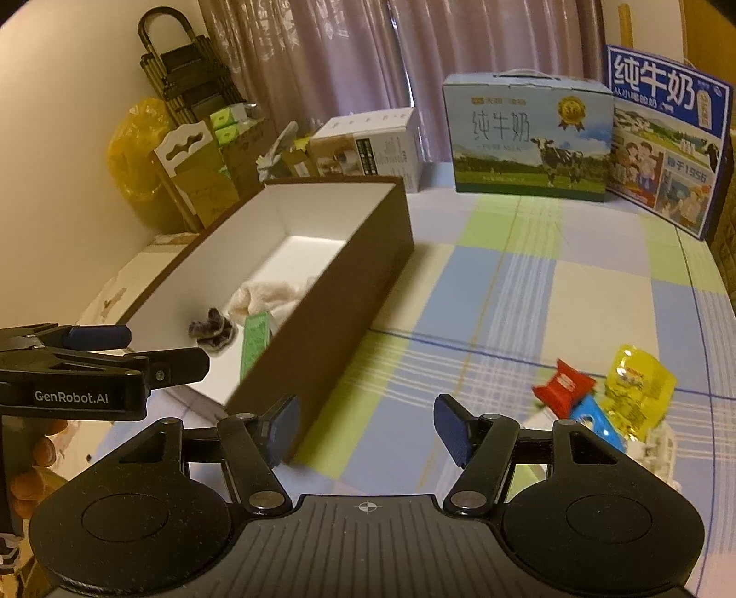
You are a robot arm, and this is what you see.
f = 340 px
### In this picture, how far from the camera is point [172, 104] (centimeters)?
126 cm

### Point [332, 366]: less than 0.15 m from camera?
no

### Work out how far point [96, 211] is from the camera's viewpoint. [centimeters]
117 cm

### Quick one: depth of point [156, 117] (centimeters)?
113 cm

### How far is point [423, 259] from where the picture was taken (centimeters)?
47 cm

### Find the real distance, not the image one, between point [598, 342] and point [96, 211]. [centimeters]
183 cm

